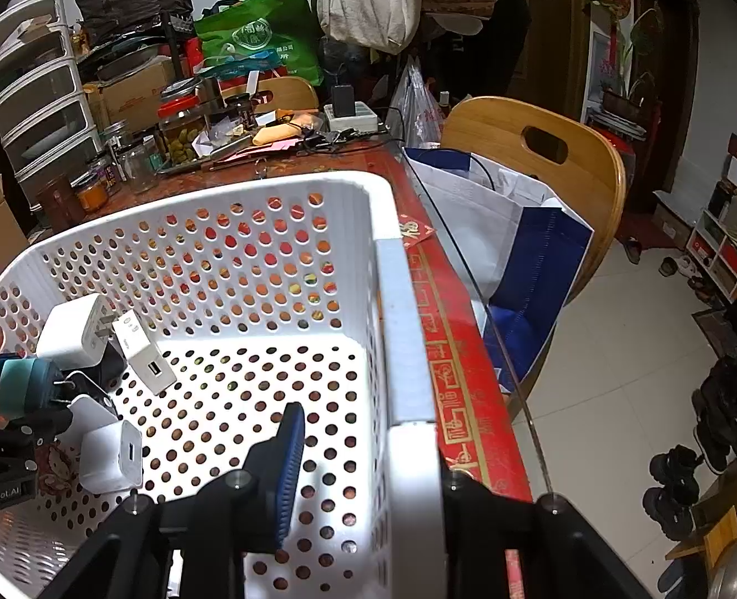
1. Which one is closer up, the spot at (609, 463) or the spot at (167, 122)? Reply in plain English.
Should be the spot at (167, 122).
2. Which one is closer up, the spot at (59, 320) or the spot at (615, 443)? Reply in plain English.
Should be the spot at (59, 320).
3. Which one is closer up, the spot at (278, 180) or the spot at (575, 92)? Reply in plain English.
Should be the spot at (278, 180).
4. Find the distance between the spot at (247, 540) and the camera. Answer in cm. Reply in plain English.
Depth: 6.1 centimetres.
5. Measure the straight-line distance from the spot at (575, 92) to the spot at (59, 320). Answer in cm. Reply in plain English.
My estimate is 230.2 centimetres.
